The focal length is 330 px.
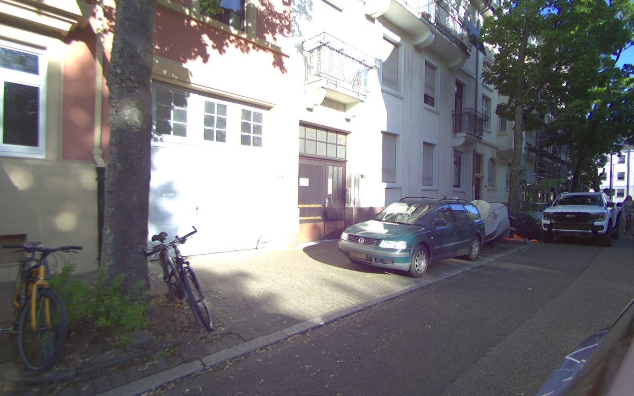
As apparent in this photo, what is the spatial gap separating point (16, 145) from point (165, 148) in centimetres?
235

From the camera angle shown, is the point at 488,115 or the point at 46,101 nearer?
the point at 46,101

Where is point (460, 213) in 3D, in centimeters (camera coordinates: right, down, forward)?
(370, 45, 822)

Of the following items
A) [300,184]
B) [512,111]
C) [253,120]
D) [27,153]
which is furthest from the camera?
[512,111]

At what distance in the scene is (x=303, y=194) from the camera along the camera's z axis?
9509 millimetres

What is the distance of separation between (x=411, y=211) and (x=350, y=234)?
5.93 ft

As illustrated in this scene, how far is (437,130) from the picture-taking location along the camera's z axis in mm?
14649

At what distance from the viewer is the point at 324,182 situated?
398 inches

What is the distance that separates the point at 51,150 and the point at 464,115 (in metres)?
15.5

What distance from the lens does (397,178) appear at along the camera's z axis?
12.7 m

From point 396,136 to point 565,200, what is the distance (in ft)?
24.5

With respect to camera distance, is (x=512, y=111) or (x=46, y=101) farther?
(x=512, y=111)

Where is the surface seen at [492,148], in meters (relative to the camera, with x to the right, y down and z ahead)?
(10.64, -2.61, 19.44)

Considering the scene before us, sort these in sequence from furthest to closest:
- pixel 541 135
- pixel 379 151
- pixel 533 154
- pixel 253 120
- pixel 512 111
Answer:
pixel 533 154 > pixel 541 135 > pixel 512 111 > pixel 379 151 > pixel 253 120

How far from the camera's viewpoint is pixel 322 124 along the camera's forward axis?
9.83m

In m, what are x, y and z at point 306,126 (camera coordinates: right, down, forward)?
(-0.19, -1.90, 9.53)

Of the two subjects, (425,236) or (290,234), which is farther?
(290,234)

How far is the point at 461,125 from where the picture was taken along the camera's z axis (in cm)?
1720

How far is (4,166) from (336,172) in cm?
787

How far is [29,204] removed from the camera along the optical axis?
5.09 metres

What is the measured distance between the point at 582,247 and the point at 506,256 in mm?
3773

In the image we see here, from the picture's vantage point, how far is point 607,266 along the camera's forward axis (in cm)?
744

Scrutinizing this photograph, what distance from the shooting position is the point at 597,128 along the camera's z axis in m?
22.6
